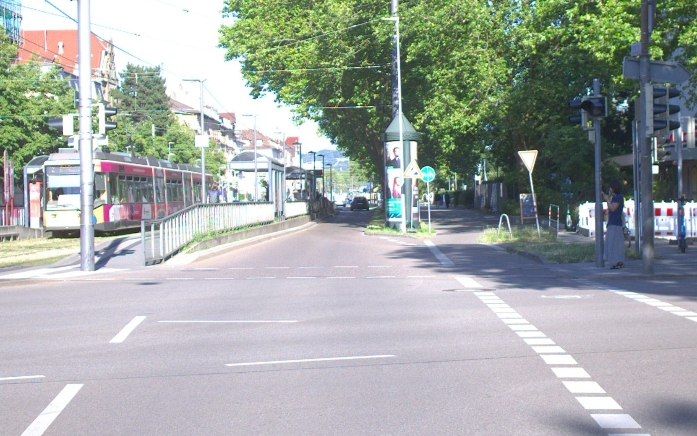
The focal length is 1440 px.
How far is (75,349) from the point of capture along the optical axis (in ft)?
42.2

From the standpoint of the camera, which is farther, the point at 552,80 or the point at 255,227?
the point at 552,80

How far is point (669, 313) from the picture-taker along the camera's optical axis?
15829mm

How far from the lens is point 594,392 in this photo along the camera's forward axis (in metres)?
10.1

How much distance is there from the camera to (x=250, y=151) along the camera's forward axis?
63568 mm

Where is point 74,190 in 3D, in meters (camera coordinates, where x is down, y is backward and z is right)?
(-1.16, -60.08, -11.42)

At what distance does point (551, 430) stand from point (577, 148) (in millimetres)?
48957

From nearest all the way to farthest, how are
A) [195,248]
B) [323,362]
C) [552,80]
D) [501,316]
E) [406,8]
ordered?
[323,362]
[501,316]
[195,248]
[552,80]
[406,8]

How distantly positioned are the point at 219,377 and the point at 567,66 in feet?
188

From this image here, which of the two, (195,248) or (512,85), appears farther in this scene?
(512,85)

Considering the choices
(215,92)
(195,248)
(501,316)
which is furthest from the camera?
(215,92)

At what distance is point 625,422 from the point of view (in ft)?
29.6

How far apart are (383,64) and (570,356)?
214 feet

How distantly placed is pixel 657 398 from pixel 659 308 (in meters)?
6.81

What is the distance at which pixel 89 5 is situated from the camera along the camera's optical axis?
27765 mm

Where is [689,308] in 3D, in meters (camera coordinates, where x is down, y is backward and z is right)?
(1.04, -16.55, 3.93)

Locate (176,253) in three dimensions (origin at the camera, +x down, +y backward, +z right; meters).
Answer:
(0.76, -31.48, -3.76)

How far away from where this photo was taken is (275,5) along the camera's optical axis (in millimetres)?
79708

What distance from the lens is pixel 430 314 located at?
16.1m

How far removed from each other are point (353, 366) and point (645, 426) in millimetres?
3117

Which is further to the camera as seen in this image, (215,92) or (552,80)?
(552,80)

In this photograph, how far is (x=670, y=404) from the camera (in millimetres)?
9678

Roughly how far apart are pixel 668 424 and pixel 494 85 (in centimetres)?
5813
